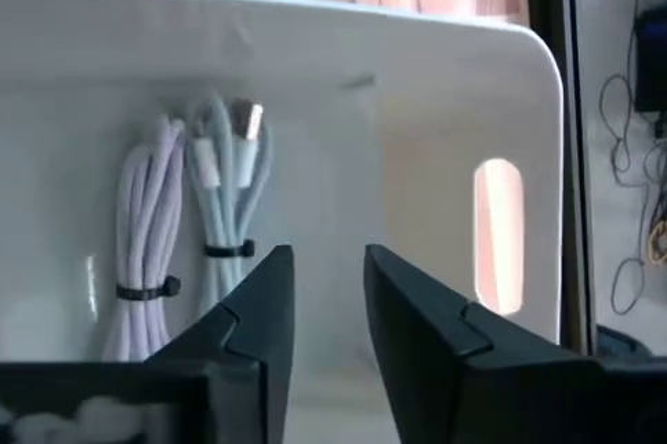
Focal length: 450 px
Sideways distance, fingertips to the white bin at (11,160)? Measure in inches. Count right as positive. -3.8
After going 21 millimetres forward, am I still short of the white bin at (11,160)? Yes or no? yes
